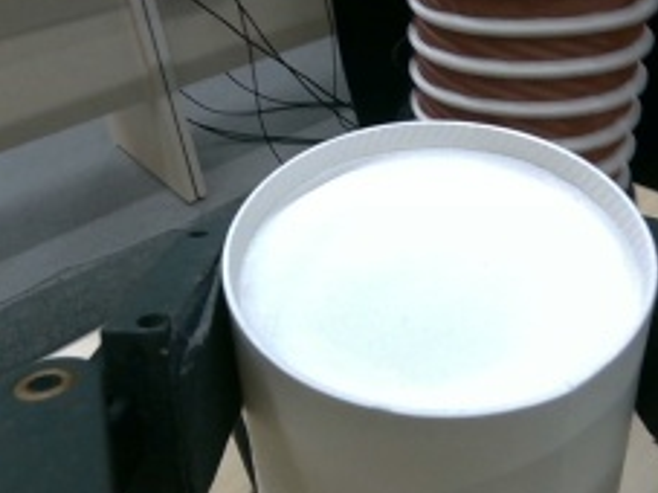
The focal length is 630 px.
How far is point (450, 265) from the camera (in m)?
0.085
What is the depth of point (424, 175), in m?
0.099
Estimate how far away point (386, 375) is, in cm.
7.3
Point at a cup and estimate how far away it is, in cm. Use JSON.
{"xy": [442, 259], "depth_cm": 8.6}
